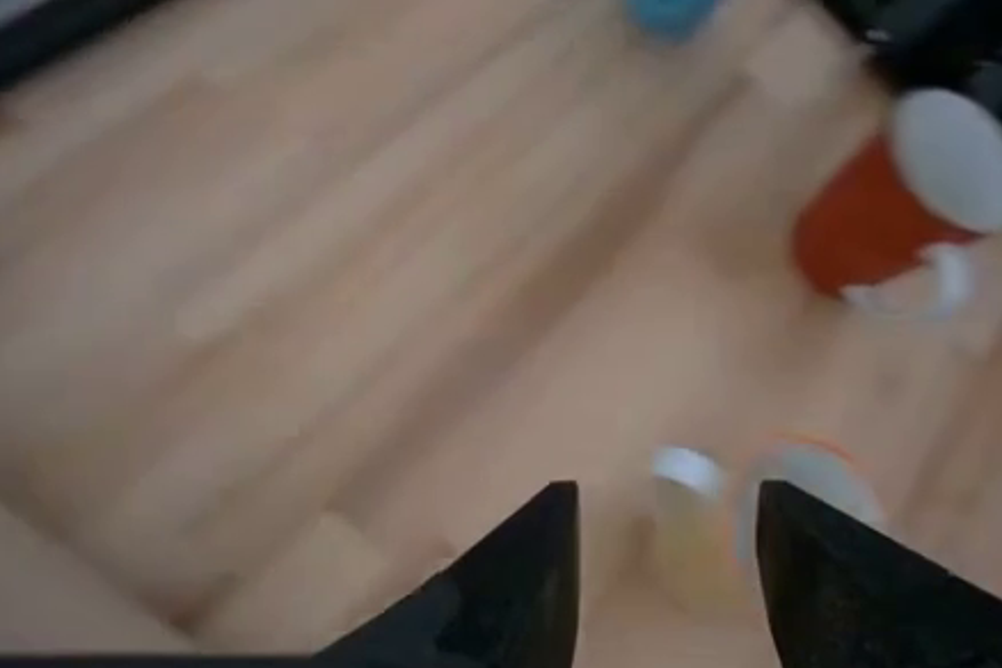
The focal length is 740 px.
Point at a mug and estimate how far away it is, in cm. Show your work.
Pixel: (927, 191)
Edges: (855, 158), (966, 257)
Apparent span = √((966 − 855)² + (257 − 158)²) = 149 px
Actual span ≈ 8.8 cm
Distance from the camera = focal length × actual span / apparent span = 740 × 8.8 / 149 = 43.7 cm
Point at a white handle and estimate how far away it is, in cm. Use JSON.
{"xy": [948, 257], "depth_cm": 43.1}
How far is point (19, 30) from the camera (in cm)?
35.6
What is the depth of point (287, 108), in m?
0.412
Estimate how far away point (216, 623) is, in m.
0.330
